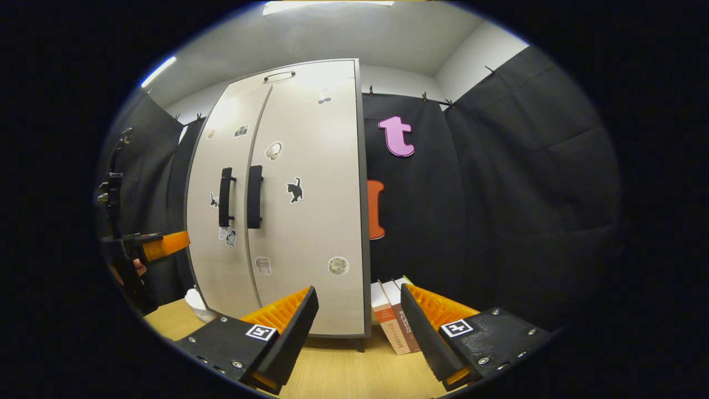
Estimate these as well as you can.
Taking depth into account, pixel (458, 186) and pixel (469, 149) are 9.8 inches apart.
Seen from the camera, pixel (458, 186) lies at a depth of 32.0 inches.
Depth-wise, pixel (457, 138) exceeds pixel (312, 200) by 20.3 inches.
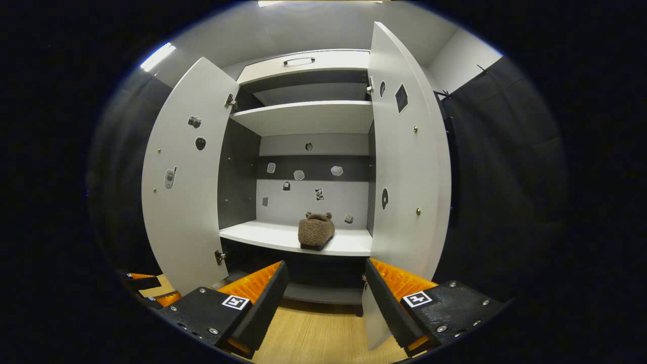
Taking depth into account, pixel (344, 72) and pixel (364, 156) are 15.9 inches apart.
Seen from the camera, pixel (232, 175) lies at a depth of 20.4 inches.
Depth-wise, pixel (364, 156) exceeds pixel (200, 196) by 12.5 inches.
